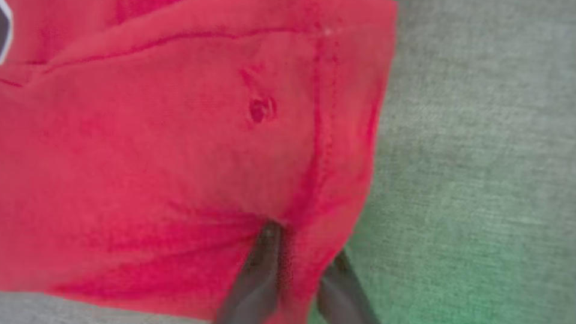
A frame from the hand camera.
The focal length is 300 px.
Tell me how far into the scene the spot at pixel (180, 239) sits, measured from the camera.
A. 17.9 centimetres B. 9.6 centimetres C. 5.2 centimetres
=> B
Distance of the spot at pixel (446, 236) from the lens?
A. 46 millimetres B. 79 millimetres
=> B
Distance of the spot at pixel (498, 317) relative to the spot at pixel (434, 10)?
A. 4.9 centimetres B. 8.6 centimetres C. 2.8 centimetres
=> B
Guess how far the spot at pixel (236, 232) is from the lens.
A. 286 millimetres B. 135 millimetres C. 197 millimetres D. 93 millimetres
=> D
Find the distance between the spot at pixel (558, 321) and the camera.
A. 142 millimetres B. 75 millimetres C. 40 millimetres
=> B
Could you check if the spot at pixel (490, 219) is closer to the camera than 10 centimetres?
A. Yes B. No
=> A
